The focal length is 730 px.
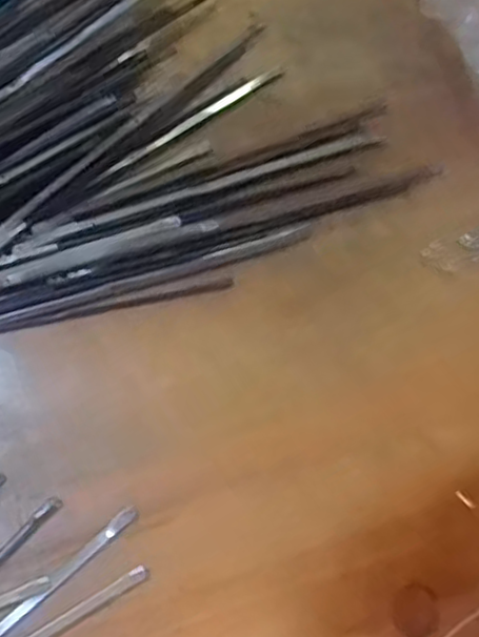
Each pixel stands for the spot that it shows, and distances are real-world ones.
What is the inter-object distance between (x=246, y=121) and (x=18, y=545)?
21.3 centimetres

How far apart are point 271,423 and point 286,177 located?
115 millimetres

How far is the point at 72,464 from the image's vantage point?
287 millimetres

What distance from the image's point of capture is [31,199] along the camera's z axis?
297 millimetres

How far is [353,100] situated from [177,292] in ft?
0.439

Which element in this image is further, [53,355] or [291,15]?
[291,15]

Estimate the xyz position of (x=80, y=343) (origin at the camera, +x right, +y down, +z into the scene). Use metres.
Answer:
(-0.066, 0.010, 0.296)

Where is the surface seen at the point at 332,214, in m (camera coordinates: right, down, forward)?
(0.041, -0.048, 0.343)

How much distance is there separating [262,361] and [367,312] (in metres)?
0.055

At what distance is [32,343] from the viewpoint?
11.49 inches

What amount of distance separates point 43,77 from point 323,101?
0.135 meters

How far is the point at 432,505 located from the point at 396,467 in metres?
0.020

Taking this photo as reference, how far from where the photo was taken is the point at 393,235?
0.344 metres

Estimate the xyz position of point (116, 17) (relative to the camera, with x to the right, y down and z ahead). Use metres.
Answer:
(-0.057, -0.140, 0.326)

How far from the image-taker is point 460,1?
333mm

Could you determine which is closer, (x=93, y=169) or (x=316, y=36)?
(x=93, y=169)

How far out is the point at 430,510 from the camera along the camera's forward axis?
1.027 ft

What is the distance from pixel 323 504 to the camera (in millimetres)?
304

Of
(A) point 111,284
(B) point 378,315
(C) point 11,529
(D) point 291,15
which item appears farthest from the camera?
(D) point 291,15

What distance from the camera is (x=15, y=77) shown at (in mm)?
297

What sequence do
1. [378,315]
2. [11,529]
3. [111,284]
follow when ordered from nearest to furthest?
1. [11,529]
2. [111,284]
3. [378,315]

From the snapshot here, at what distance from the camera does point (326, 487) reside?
0.306 metres

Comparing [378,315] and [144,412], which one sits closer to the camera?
[144,412]
